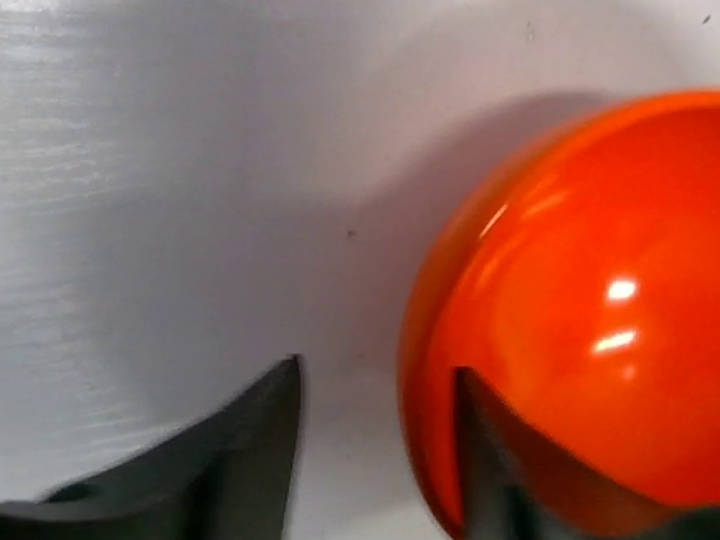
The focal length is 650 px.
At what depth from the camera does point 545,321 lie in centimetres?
15.5

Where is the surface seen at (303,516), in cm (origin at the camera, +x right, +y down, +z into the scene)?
(-1.6, 6.9, 18.0)

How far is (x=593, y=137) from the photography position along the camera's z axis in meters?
0.11

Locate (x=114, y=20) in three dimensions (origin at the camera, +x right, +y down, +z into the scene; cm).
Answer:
(-4.8, -4.9, 13.2)

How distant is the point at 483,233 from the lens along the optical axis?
4.31 inches

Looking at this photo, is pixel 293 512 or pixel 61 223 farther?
pixel 293 512

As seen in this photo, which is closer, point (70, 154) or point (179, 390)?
point (70, 154)

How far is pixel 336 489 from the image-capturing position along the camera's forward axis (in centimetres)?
18.0

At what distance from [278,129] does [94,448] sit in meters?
0.09

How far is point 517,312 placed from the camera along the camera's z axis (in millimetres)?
152

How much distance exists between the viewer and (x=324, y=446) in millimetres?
175

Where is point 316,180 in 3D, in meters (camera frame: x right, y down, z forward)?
(-0.010, -0.021, 0.152)

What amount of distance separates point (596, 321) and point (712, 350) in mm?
30

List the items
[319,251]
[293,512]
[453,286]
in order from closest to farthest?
1. [453,286]
2. [319,251]
3. [293,512]

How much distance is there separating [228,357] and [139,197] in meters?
0.04

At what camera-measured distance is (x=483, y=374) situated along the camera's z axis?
0.15 meters

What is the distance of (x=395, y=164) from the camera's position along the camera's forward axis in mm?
156

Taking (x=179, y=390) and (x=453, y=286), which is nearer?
(x=453, y=286)

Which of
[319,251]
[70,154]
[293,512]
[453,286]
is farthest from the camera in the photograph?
[293,512]

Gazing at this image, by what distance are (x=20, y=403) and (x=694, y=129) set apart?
0.16 m

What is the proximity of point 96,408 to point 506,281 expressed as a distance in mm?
101

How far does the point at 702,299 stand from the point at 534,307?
0.140 feet

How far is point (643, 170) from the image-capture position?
0.14 meters
